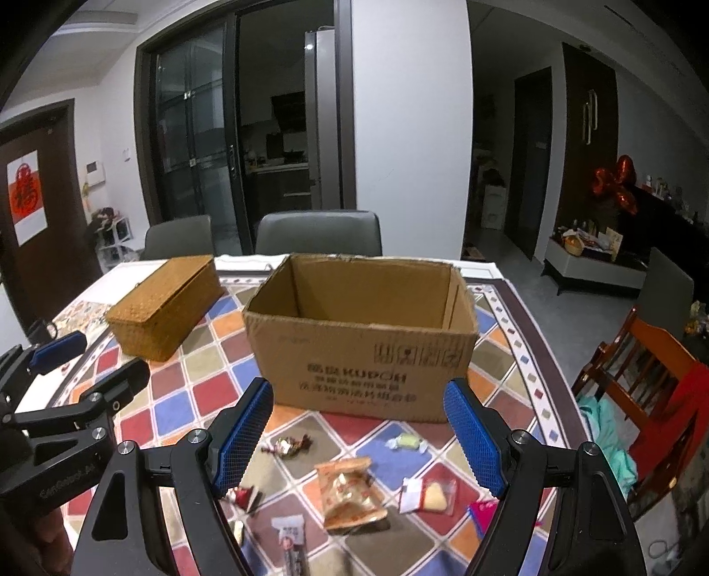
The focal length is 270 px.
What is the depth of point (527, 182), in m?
2.398
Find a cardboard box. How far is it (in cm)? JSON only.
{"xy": [348, 335], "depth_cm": 23.9}
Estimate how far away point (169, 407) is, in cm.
31.3
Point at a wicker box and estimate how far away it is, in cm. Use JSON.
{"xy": [161, 310], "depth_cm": 37.6}
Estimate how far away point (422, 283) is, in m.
0.355
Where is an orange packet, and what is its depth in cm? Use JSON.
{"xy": [350, 503], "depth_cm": 20.2}
